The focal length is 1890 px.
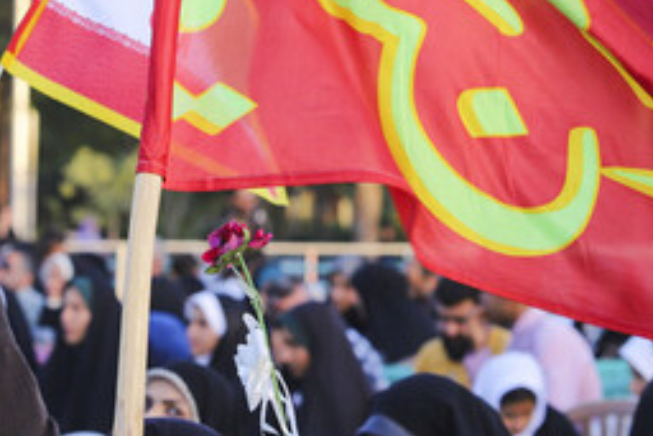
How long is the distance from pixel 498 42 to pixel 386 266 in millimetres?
9728

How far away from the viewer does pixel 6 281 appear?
11.8 meters

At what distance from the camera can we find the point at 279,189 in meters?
3.85

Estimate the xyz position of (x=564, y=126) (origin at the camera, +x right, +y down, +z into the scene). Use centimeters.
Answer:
(48, -18, 379)

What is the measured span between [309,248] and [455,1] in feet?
48.8

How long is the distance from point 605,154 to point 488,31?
1.12 feet

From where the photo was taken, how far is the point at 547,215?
147 inches

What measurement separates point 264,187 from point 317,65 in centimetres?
27

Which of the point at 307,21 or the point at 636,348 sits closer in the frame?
the point at 307,21

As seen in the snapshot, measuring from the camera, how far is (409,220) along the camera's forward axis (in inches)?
144

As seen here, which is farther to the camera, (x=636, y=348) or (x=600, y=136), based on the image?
(x=636, y=348)

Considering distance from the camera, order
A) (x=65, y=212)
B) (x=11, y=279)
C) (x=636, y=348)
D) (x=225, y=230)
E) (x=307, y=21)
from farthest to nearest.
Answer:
(x=65, y=212)
(x=11, y=279)
(x=636, y=348)
(x=307, y=21)
(x=225, y=230)

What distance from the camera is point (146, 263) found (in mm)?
2871

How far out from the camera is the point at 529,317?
8.78 m

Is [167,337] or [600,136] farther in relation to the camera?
[167,337]

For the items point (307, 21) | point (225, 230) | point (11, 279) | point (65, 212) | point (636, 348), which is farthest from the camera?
point (65, 212)

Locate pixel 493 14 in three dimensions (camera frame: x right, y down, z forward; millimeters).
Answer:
(335, -410, 3790)

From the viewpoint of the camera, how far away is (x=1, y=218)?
24.4 m

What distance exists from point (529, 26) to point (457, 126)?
0.88 ft

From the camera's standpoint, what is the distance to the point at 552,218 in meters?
3.73

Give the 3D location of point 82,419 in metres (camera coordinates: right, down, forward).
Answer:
(-1.09, 0.90, 8.51)

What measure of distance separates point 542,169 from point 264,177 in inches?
24.6

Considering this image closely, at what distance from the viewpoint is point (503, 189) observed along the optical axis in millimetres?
3725
